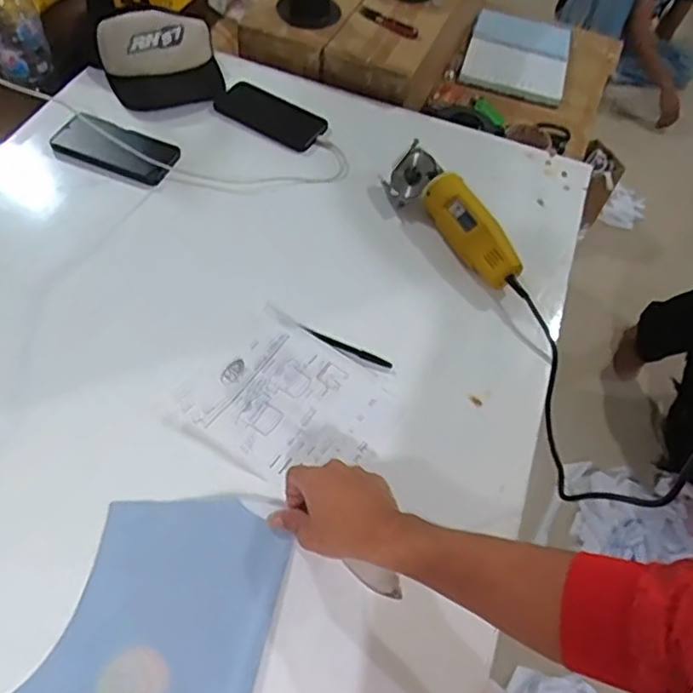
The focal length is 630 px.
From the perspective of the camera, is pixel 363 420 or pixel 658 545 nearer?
pixel 363 420

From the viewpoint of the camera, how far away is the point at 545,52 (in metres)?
1.330

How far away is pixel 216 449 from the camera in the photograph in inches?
26.15

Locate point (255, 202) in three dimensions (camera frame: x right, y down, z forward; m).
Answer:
(-0.123, -0.195, 0.857)

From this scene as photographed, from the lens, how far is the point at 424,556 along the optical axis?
19.89 inches

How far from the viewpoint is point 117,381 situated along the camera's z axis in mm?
694

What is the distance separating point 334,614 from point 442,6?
105.1 cm

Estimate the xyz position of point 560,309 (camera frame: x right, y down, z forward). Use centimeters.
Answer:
(28.9, -5.0, 85.6)

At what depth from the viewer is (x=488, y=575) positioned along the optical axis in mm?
485

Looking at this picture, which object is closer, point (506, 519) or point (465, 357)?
point (506, 519)

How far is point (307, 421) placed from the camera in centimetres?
69.0

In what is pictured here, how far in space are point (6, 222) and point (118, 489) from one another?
408 millimetres

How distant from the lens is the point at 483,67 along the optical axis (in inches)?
55.12

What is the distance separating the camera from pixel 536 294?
33.88 inches

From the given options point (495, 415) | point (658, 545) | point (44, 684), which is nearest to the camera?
point (44, 684)

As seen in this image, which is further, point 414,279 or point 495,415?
point 414,279

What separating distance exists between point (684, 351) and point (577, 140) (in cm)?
61.8

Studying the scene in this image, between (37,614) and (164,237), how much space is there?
463mm

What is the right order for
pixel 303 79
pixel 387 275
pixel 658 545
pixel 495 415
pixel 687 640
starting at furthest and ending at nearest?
pixel 658 545 → pixel 303 79 → pixel 387 275 → pixel 495 415 → pixel 687 640

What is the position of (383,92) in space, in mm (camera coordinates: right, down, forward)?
(61, -419, 1045)

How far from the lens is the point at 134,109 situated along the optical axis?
0.952 metres

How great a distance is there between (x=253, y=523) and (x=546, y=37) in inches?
48.40

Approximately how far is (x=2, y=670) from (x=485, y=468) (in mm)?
496
